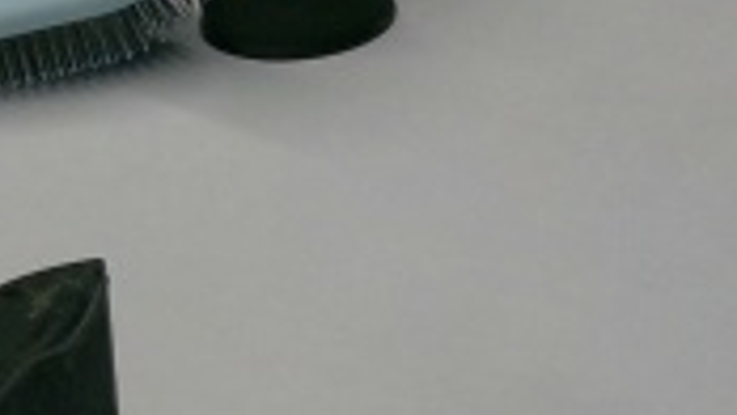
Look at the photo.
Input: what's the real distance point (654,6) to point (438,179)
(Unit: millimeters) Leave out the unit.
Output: 157
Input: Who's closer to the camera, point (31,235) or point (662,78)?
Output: point (31,235)
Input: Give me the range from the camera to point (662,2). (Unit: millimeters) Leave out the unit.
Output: 389
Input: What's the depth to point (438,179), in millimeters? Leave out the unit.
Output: 290
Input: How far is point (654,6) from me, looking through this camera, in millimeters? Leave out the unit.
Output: 386
